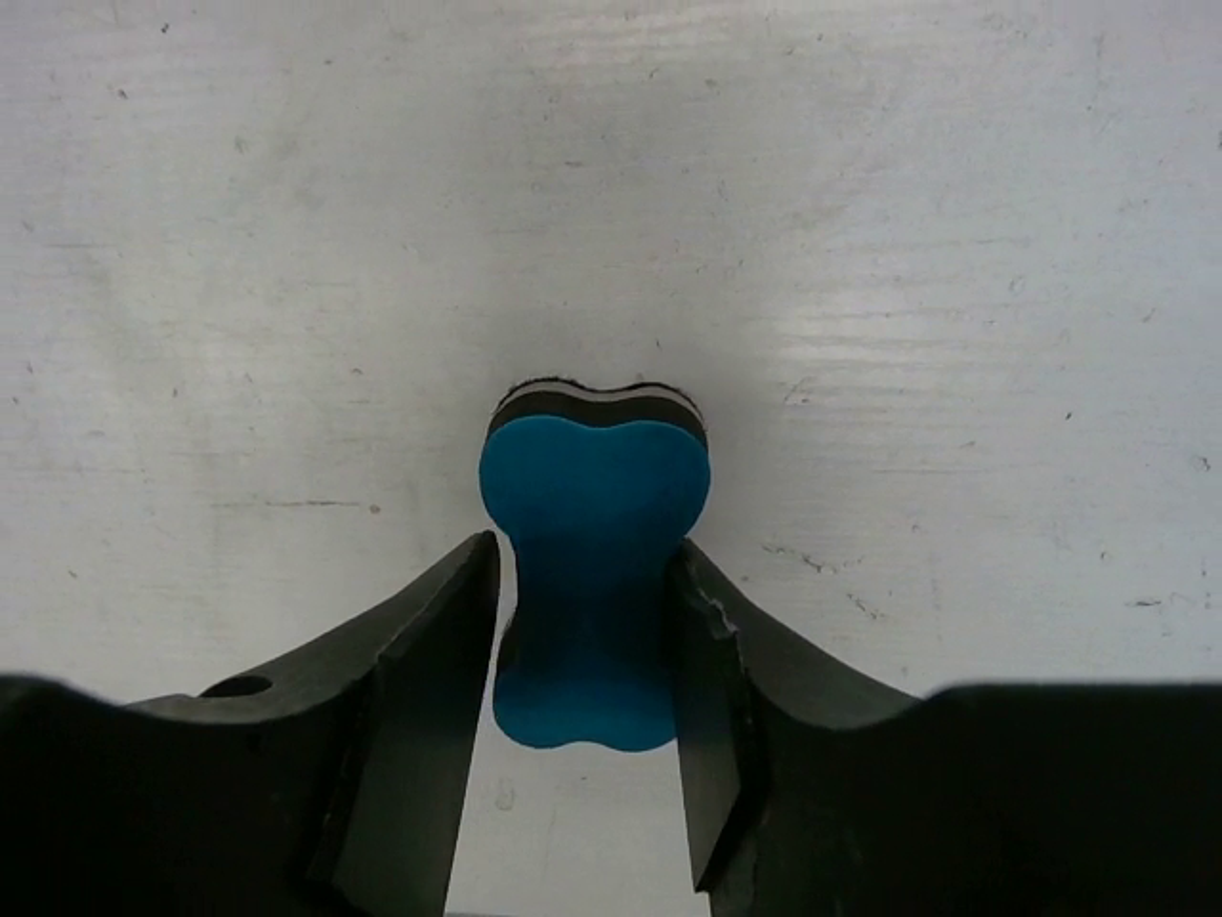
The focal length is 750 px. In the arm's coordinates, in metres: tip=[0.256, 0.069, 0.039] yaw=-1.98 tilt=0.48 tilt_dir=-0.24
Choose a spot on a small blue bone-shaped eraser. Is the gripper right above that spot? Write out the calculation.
Small blue bone-shaped eraser: at (592, 476)
Spot straight below the gripper: (579, 553)
Gap right in the picture ≈ 0.005 m
Gap up in the picture ≈ 0.026 m
Picture right, in the arm's axes = (cos(yaw), sin(yaw)) = (cos(-1.98), sin(-1.98)) = (-0.398, -0.917)
Picture up, in the arm's axes = (-sin(yaw), cos(yaw)) = (0.917, -0.398)
Move = gap right × picture right + gap up × picture up = 0.005 × (-0.398, -0.917) + 0.026 × (0.917, -0.398) = (0.022, -0.015) m
Goal = tip + move = (0.256, 0.069) + (0.022, -0.015) = (0.278, 0.054) m
Distance to move = √(0.022² + (-0.015)²) = 0.027 m
Lined up (within 0.02 m)? 0.027 ≥ 0.02, so no
